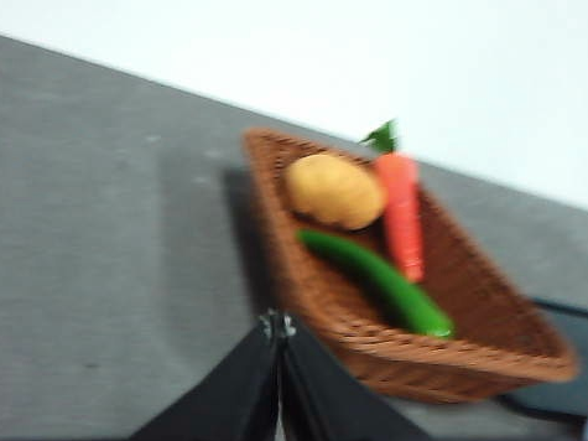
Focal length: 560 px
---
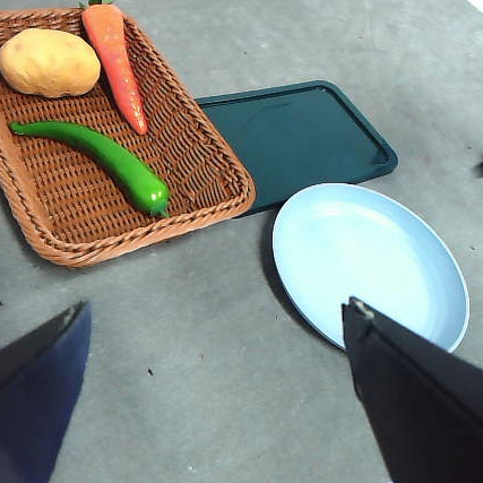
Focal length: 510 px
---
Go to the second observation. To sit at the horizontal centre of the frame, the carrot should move right.
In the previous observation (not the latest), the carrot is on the right.
